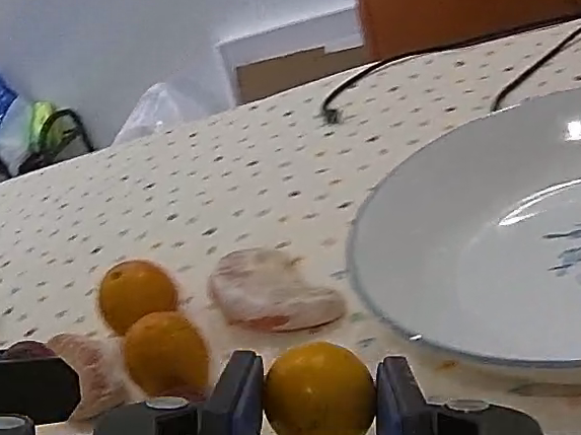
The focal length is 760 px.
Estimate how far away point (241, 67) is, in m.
1.865
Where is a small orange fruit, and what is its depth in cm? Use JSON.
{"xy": [131, 291], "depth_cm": 35.6}
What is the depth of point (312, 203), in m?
0.439
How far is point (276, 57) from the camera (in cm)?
184.5
